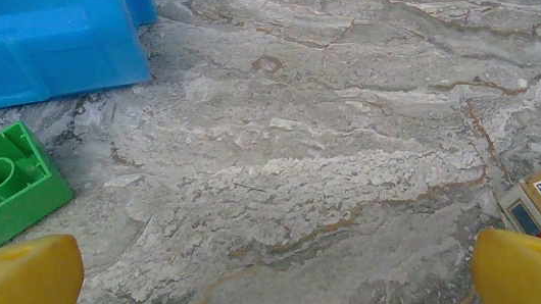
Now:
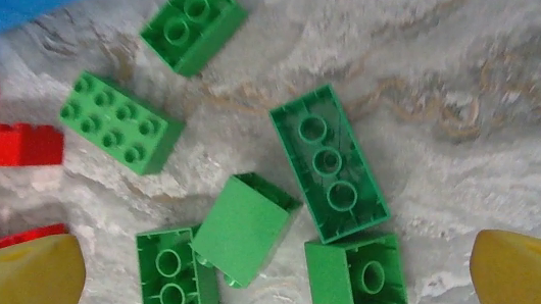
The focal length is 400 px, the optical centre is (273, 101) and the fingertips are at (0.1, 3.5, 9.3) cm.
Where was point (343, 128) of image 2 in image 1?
out of view
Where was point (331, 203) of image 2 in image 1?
out of view
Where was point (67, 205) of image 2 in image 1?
out of view
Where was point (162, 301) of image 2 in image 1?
out of view
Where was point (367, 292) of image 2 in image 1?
out of view
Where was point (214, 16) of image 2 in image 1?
[20, 188]
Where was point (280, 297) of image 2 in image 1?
out of view
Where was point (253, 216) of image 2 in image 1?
out of view
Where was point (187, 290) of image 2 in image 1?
out of view
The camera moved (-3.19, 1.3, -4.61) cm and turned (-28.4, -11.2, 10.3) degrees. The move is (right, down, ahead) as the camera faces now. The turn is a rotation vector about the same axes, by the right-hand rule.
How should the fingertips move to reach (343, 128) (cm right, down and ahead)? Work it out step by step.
In image 1: out of view, so can't triangulate
Depth ≈ 19.5 cm
Right of the camera = (x − centre x) × depth ÷ focal length = (343 − 273) × 19.5 ÷ 400 = 3.4 cm
Down from the camera = (y − centre y) × depth ÷ focal length = (128 − 101) × 19.5 ÷ 400 = 1.3 cm
From the fingertips = (right, down, depth) − fingertips = (3.4, 1.3, 19.5) − (0.1, 3.5, 9.3) = (3.3, -2.2, 10.2) cm
Would closing now pinch that exact spot? no
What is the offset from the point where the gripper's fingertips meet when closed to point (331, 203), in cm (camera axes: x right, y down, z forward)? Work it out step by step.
In image 1: out of view, so can't triangulate
Depth ≈ 17.7 cm
Right of the camera = (x − centre x) × depth ÷ focal length = (331 − 273) × 17.7 ÷ 400 = 2.6 cm
Down from the camera = (y − centre y) × depth ÷ focal length = (203 − 101) × 17.7 ÷ 400 = 4.5 cm
From the fingertips = (right, down, depth) − fingertips = (2.6, 4.5, 17.7) − (0.1, 3.5, 9.3) = (2.5, 1.0, 8.4) cm
Would closing now pinch that exact spot? no
